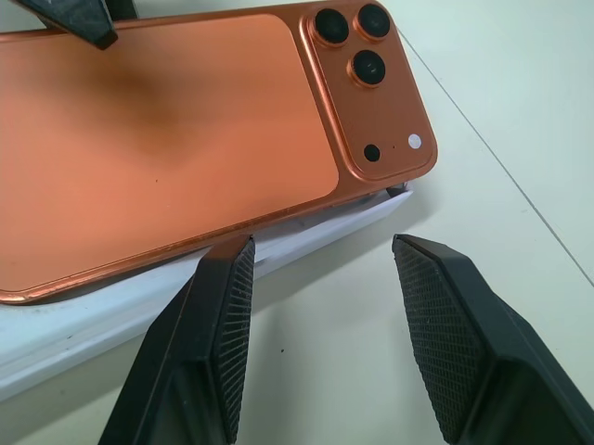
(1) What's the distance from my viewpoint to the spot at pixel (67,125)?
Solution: ~10.7 cm.
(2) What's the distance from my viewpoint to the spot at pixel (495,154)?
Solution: ~22.2 cm.
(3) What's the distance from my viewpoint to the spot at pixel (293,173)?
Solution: ~13.4 cm.
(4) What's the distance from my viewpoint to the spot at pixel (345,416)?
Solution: ~11.9 cm.
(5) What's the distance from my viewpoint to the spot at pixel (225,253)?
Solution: ~8.4 cm.
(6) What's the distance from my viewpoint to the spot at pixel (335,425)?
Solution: ~11.6 cm.
